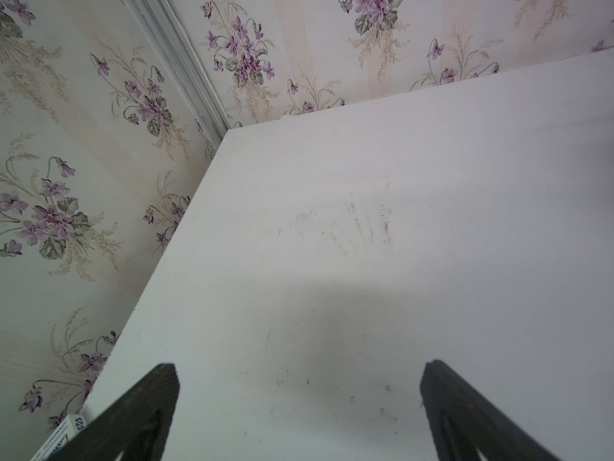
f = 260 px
Give me the difference in range between the point at [313, 48] and the point at [120, 285], the first being farther. Measure in millimeters. -> approx. 74 mm
distance from camera to the point at [332, 80]? Measure in millimeters. -> approx. 445 mm
From the camera, how far is the point at [538, 317]? Measure in millimeters. -> approx. 194 mm
